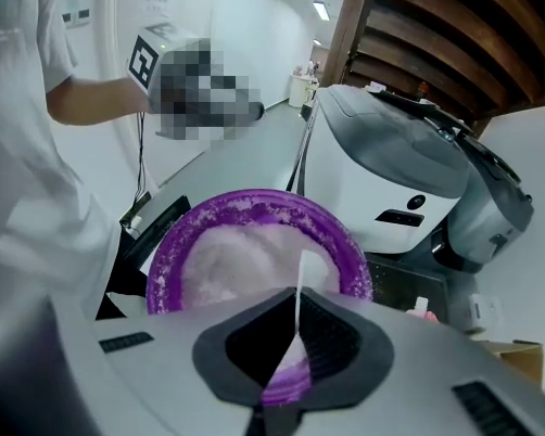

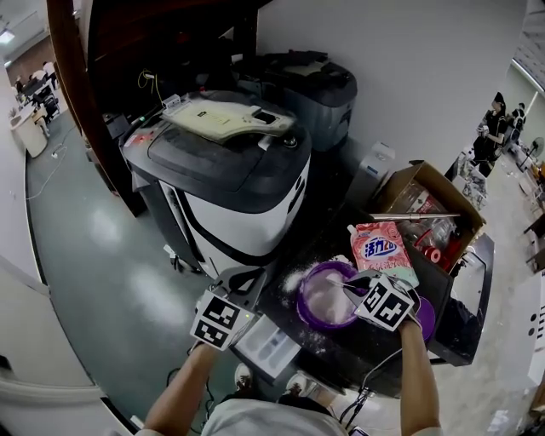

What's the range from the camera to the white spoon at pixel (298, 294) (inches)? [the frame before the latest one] 4.1
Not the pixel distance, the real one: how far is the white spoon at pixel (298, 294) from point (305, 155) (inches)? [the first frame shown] 21.0
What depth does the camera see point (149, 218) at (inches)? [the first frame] 53.5
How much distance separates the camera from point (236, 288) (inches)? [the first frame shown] 6.0
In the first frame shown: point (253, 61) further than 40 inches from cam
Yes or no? yes
